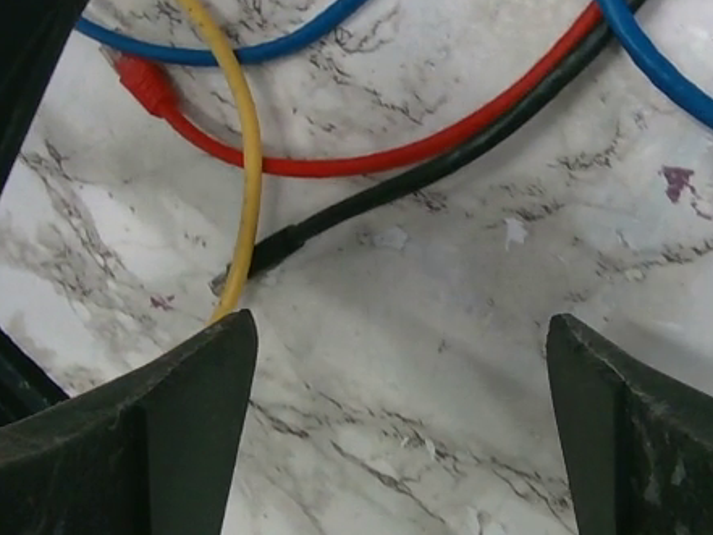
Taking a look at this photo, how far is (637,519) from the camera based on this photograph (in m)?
0.084

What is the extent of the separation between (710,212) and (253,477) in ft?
0.622

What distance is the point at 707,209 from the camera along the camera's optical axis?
0.498 feet

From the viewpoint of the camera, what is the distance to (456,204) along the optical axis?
0.190 m

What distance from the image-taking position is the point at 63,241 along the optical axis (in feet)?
0.982

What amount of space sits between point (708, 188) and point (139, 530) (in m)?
0.144

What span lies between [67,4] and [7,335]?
10.36 inches

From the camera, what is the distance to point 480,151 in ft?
0.563

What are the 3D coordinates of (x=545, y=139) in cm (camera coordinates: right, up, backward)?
(5.3, 3.6, -17.2)

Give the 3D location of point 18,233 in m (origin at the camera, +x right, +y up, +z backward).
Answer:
(-0.160, 0.016, -0.317)

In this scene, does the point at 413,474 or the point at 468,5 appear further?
the point at 413,474

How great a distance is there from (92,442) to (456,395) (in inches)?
5.23

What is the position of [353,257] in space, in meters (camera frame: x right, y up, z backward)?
(-0.001, 0.003, -0.213)

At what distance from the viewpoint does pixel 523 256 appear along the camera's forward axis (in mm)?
180

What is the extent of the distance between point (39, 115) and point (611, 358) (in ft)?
0.912

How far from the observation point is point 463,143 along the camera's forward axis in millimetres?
174

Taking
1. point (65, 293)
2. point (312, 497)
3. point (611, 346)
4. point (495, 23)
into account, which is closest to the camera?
point (611, 346)

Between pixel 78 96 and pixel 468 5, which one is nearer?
pixel 468 5

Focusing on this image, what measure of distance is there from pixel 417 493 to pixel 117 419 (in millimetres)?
143

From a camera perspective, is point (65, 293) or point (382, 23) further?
point (65, 293)

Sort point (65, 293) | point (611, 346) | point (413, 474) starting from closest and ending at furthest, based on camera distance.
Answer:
point (611, 346) → point (413, 474) → point (65, 293)

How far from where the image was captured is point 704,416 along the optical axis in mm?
81

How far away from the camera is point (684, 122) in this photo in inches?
5.97
